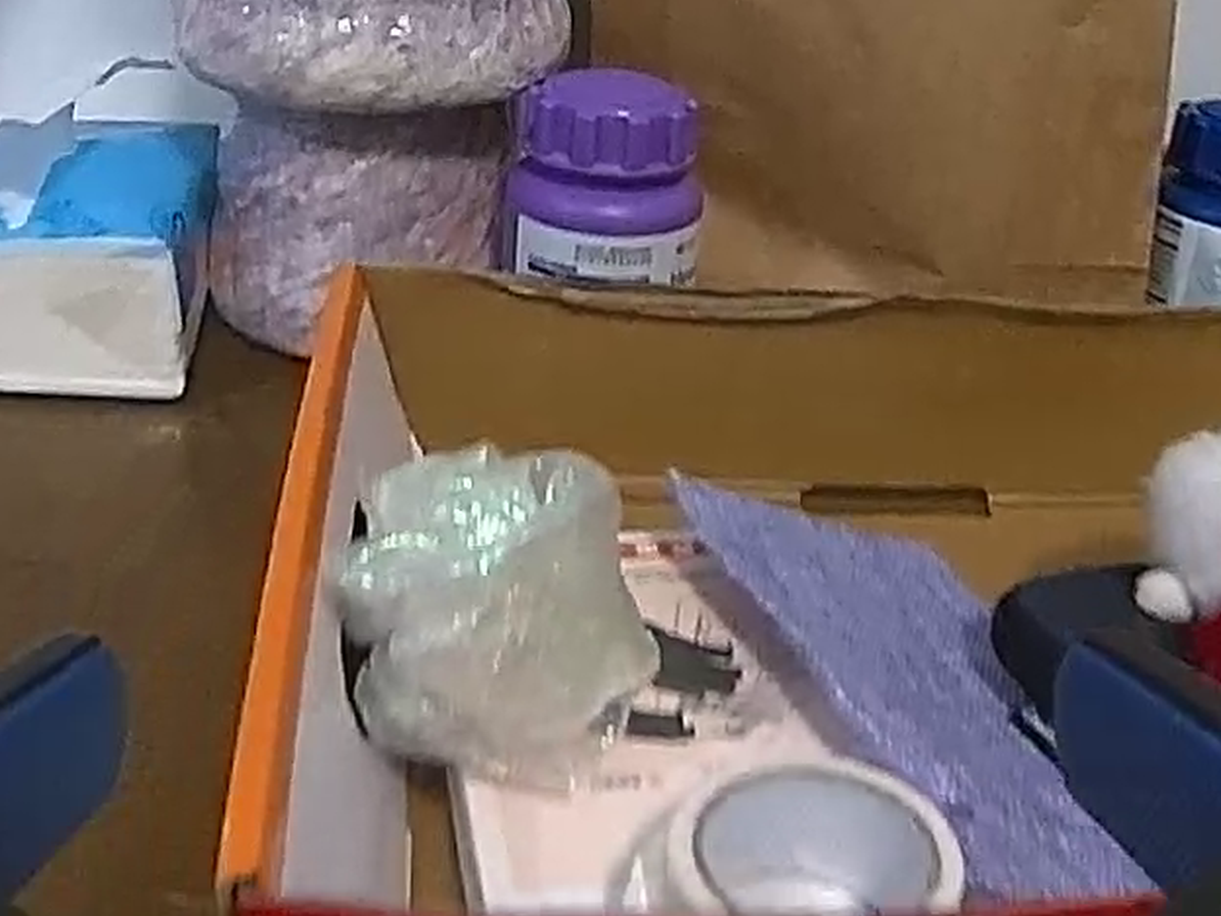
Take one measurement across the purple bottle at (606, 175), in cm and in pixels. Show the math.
Real size ≈ 5.6 cm
Endpoints: (513, 170), (694, 180)
Apparent size = √((694 − 513)² + (180 − 170)²) = 181 px
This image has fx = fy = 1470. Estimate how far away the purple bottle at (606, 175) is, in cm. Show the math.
Depth = focal length × real size ÷ apparent size = 1470 × 5.6 ÷ 181 = 45.5 cm
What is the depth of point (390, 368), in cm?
39.5
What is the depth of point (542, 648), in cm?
25.3
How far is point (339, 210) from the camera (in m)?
0.462
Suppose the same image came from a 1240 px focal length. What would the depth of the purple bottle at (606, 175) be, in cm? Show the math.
Depth = focal length × real size ÷ apparent size = 1240 × 5.6 ÷ 181 = 38.4 cm
